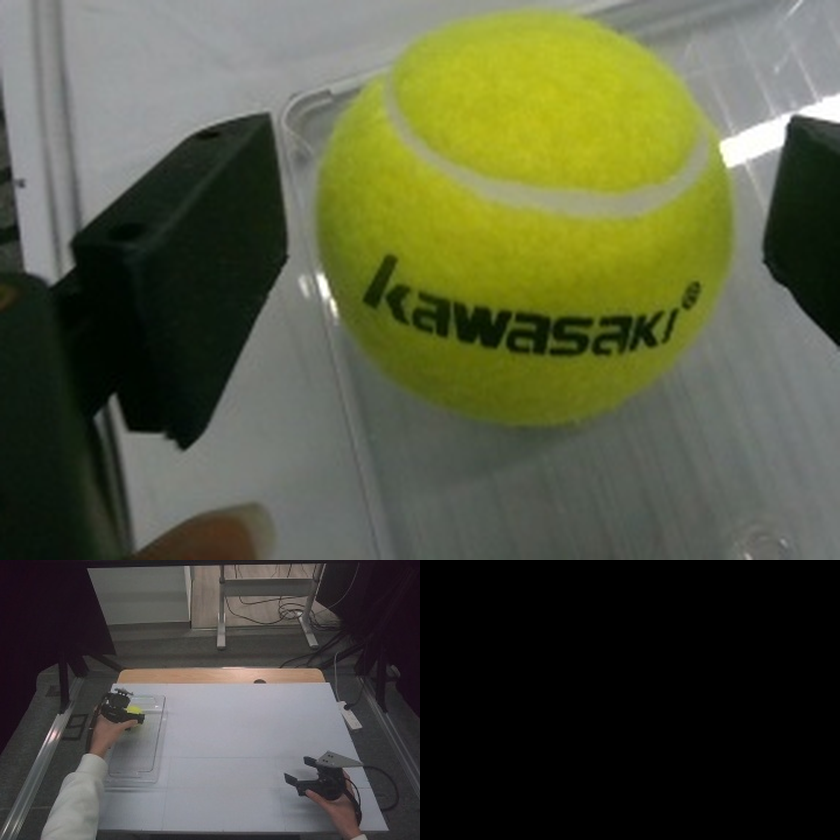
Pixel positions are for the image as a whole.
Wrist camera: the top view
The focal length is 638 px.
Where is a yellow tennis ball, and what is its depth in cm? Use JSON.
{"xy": [525, 214], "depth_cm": 7.9}
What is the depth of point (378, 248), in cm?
8.6
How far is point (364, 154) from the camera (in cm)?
8.9
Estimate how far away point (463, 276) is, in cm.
8.1
